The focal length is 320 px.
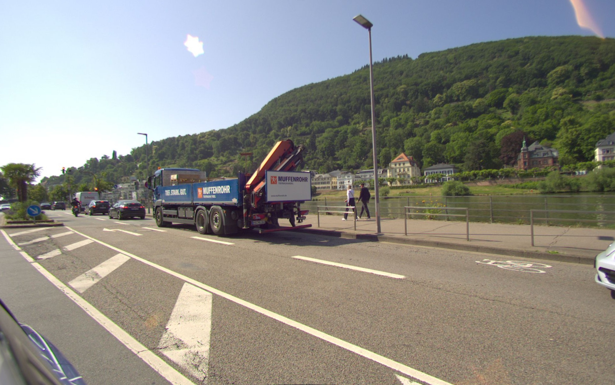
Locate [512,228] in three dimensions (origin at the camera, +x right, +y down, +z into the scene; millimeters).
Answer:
(7363, 1248, 11187)

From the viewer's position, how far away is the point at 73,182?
73471 millimetres

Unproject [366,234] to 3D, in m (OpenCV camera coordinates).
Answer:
(2.21, 1.45, 11.08)

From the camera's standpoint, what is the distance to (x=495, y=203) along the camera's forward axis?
1260 cm

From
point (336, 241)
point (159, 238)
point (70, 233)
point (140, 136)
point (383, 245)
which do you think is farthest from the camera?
point (140, 136)

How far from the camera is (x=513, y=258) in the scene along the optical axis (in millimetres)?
7248

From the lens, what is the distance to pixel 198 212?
13643mm

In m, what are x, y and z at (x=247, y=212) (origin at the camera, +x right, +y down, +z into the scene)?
(-1.83, 0.66, 10.55)

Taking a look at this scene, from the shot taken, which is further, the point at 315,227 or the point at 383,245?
the point at 315,227

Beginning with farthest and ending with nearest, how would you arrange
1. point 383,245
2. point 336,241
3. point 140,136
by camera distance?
1. point 140,136
2. point 336,241
3. point 383,245

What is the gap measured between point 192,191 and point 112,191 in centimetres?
4587

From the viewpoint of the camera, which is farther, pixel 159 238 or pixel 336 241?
pixel 159 238

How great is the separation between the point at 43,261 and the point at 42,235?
24.9ft

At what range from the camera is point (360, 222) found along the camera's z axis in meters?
15.1

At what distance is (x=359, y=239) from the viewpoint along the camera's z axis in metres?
10.9

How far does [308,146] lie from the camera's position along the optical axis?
11427 millimetres

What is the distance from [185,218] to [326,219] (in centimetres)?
712

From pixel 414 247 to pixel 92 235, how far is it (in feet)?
42.5

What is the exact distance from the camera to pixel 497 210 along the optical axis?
1257 centimetres

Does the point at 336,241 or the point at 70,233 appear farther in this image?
the point at 70,233

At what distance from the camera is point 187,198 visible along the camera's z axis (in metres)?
13.9

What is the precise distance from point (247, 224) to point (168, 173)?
321 inches

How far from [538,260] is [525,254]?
1.18ft
